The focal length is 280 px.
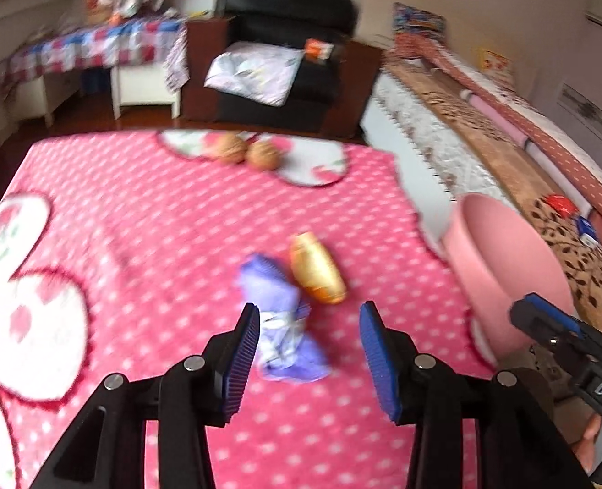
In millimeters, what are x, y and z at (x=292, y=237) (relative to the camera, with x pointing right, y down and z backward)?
(-7, -7, -253)

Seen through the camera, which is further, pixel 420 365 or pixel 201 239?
pixel 201 239

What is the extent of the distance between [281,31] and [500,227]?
1.537 meters

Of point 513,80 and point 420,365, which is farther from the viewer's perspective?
point 513,80

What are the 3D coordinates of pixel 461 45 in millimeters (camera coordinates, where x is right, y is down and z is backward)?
(1118, -1398, -1377)

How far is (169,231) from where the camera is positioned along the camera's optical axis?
224mm

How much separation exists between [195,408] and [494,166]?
2.501 ft

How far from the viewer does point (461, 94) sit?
0.943m

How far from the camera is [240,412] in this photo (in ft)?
0.488

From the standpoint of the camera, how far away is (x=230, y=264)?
0.220 metres

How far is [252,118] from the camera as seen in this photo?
1257 millimetres

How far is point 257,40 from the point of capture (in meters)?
1.270

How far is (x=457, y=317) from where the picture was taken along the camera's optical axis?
0.220 metres

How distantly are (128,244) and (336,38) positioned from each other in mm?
1472

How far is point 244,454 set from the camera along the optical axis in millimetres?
130

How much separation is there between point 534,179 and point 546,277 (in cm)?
39.8

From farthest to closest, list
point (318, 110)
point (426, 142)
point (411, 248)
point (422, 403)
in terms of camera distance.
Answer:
point (318, 110) > point (426, 142) > point (411, 248) > point (422, 403)

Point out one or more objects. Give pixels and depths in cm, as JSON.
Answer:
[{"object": "orange peel", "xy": [317, 275], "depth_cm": 21.9}, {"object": "crumpled purple wrapper", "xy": [284, 318], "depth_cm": 17.4}]
